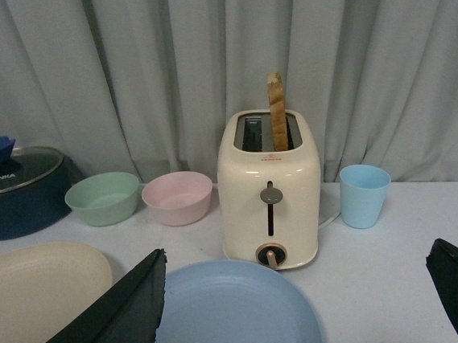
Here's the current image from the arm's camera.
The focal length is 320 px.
- If the blue cup and the cream toaster were packed into a tray keeping their left-to-right order from the photo, which end would the cream toaster go in, right or left?
= left
- If the cream toaster and the blue cup swapped places, which way would the blue cup have to move across the image, left or right?
= left
